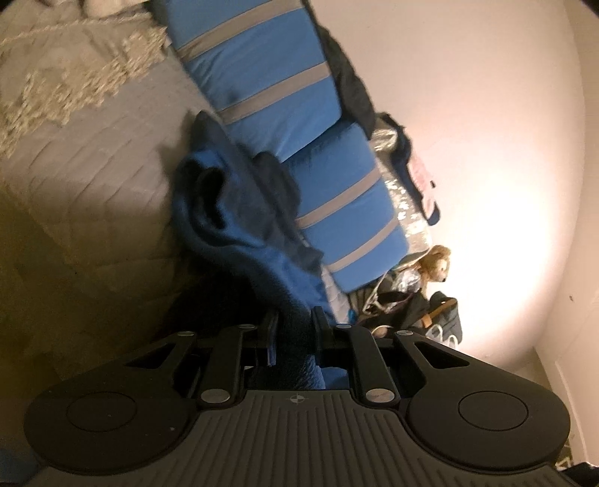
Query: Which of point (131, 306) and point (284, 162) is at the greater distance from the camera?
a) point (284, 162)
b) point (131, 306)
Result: a)
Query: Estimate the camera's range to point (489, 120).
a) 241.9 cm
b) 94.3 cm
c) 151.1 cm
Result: b)
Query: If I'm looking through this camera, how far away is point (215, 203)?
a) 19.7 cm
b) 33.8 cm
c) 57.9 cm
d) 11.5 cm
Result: b)
